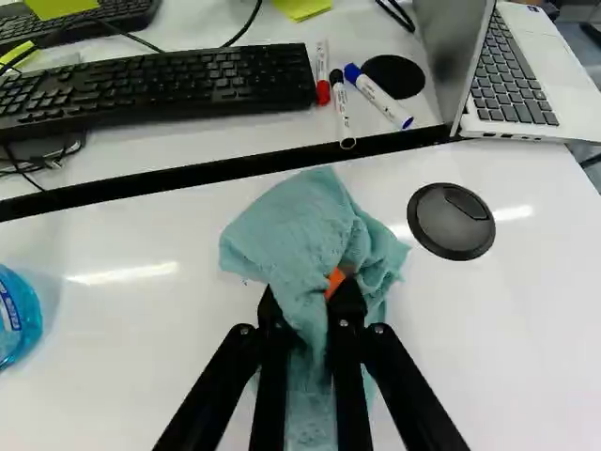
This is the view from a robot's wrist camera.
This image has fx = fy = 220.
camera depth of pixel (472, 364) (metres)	0.186
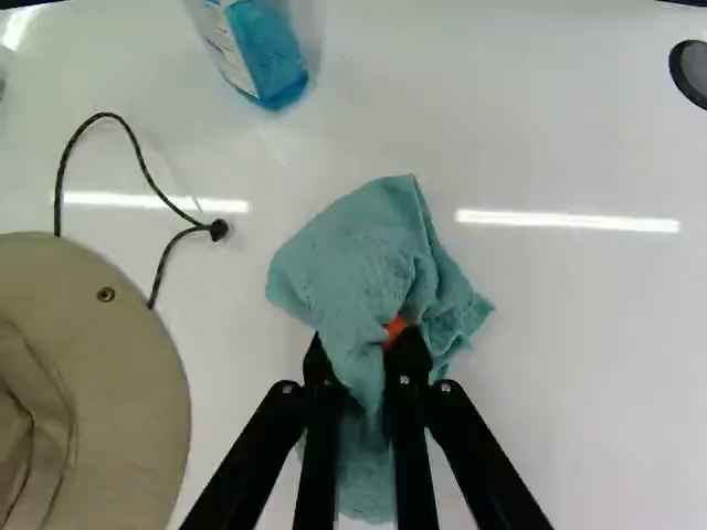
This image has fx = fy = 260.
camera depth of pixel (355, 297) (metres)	0.112
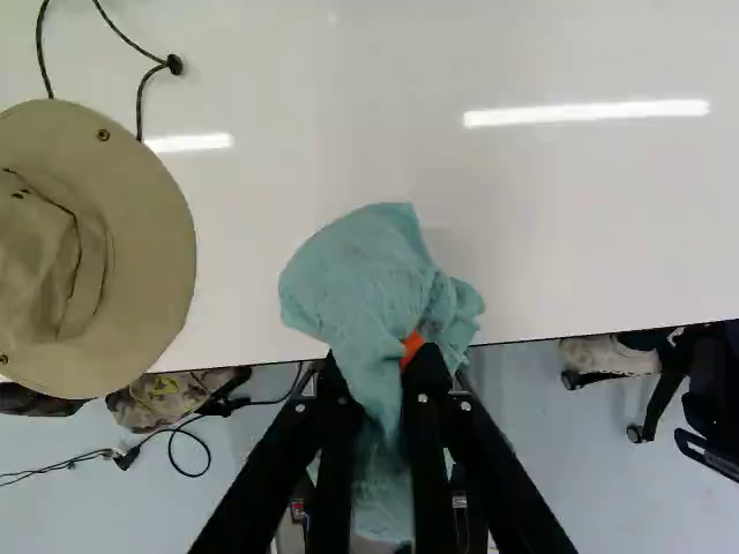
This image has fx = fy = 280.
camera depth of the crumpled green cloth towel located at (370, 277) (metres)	0.117
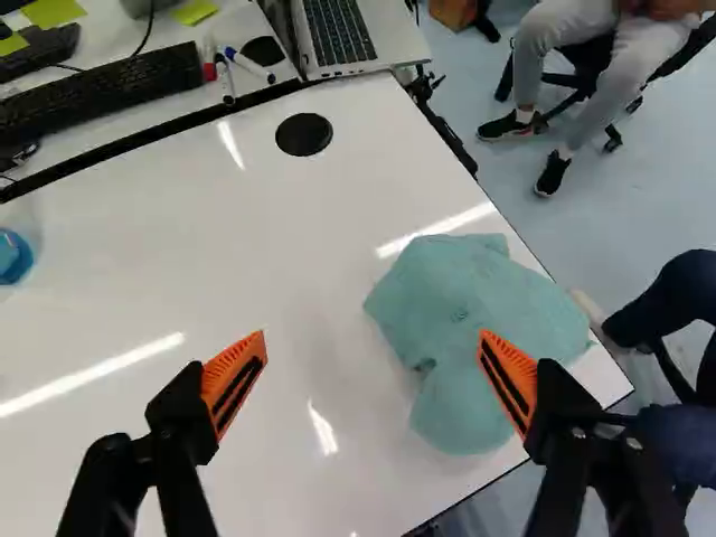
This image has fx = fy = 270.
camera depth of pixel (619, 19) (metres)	0.917
